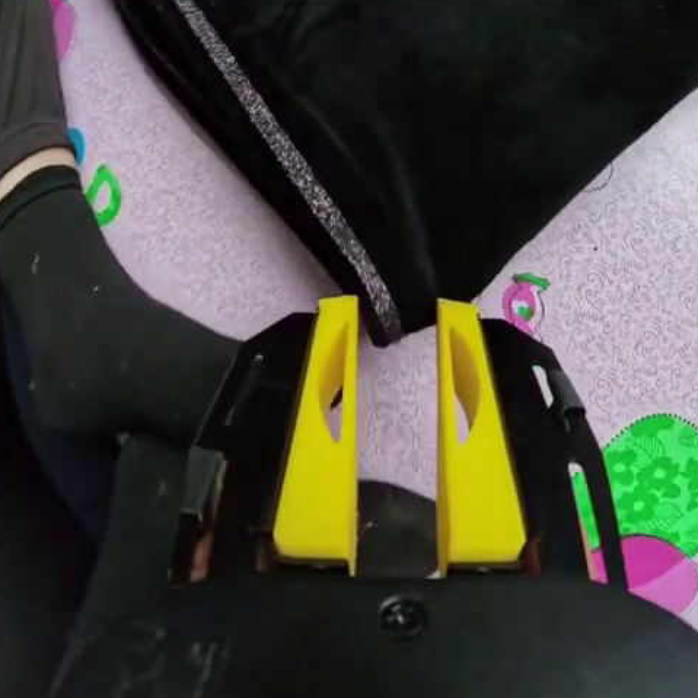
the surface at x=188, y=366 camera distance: 20.1 cm.
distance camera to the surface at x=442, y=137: 18.4 cm.
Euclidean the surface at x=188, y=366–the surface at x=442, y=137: 17.3 cm.
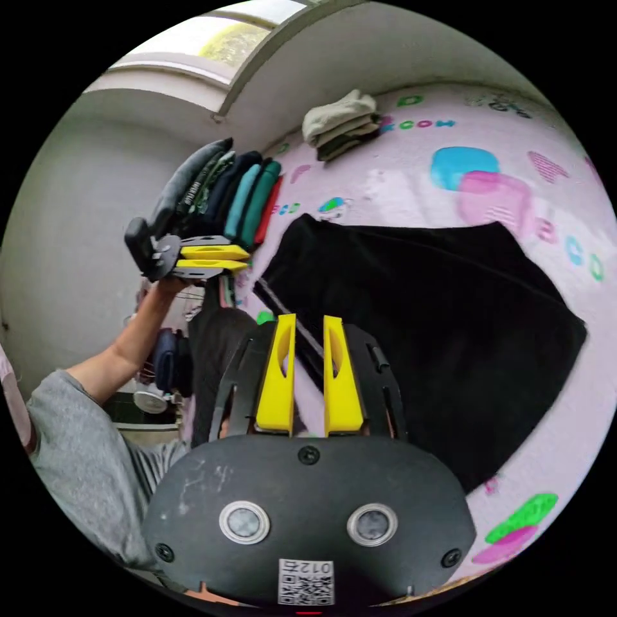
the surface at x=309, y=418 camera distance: 29.6 cm.
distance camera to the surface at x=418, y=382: 17.3 cm.
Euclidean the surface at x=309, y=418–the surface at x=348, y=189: 48.6 cm.
